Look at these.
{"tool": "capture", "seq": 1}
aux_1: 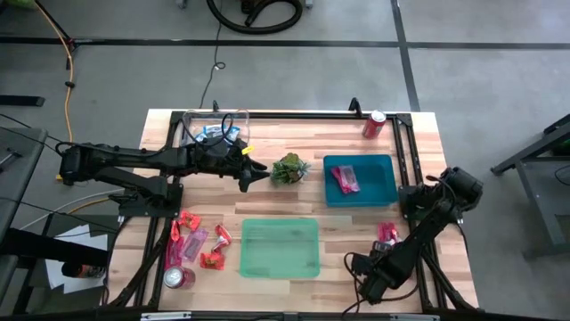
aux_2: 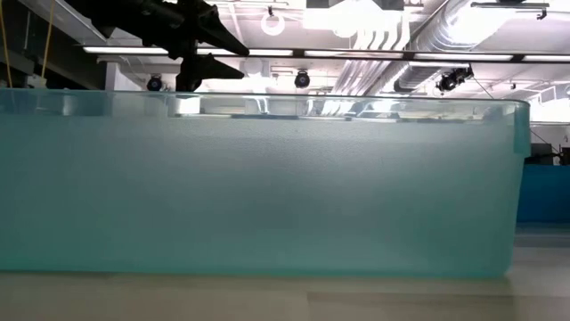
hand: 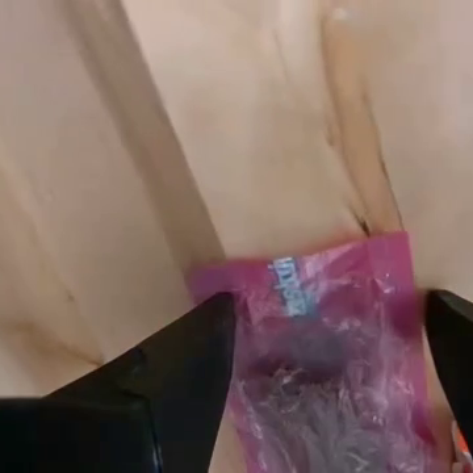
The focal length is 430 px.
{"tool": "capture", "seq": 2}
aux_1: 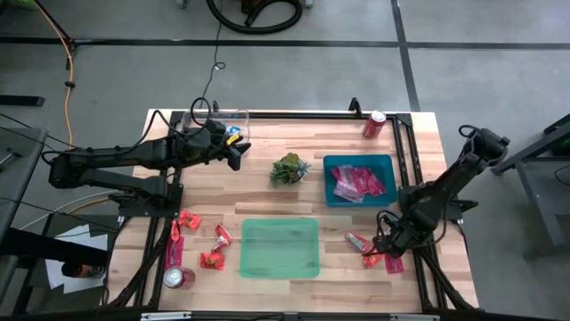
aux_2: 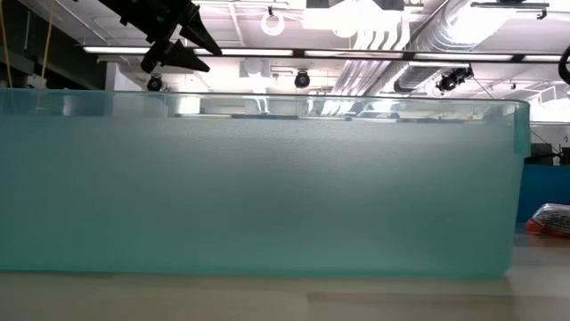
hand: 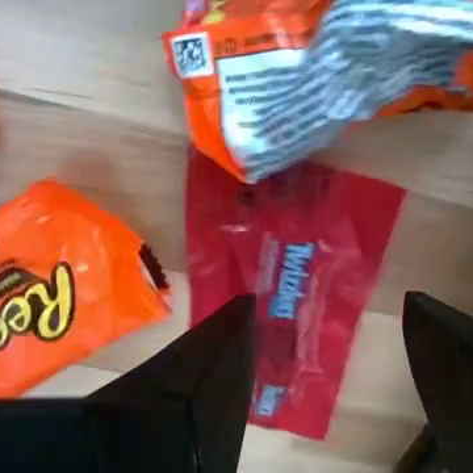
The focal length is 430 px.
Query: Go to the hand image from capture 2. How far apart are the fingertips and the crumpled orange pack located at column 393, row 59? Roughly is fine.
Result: 60 mm
